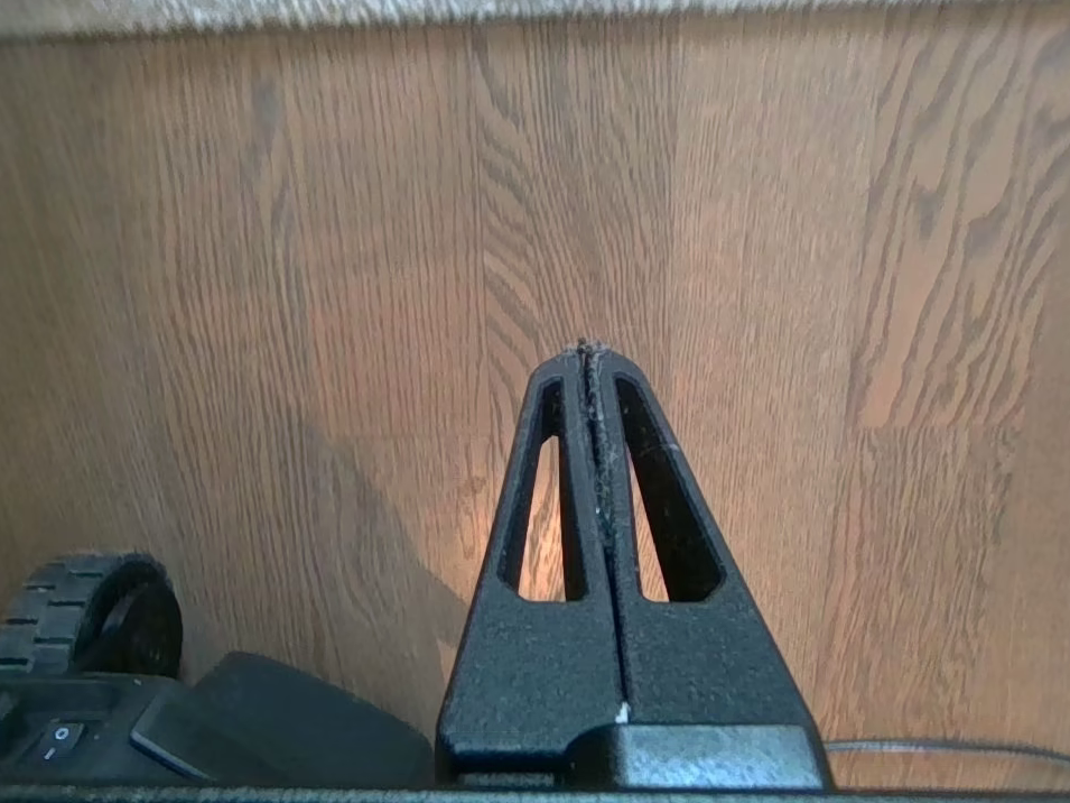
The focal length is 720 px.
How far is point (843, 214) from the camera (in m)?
0.46
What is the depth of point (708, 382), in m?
0.49
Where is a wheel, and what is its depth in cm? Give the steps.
Pixel: (93, 614)
Opposite edges: (8, 611), (179, 615)
Size in pixels = sqrt((179 - 8)**2 + (615 - 611)**2) = 171 px
Physical size ~ 11.2 cm
Distance = focal length * physical size / size in pixels = 720 * 11.2 / 171 = 47.2 cm
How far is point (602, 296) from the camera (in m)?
0.48
